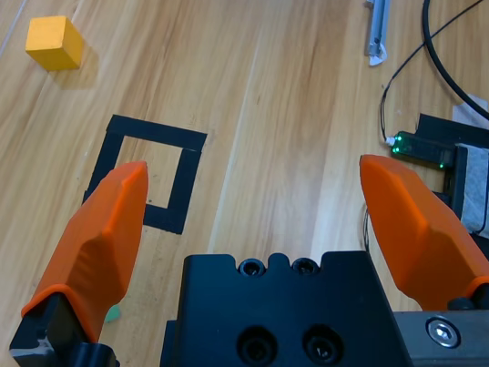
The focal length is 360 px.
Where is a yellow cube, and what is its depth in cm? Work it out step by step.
Pixel: (54, 41)
Edges: (54, 16), (54, 70)
Size in pixels = 70 − 16 = 54 px
Real size ≈ 5.6 cm
Depth = focal length × real size / size in pixels = 360 × 5.6 / 54 = 37.3 cm
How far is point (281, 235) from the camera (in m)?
0.329
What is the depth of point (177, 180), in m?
0.350
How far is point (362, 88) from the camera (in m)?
0.367
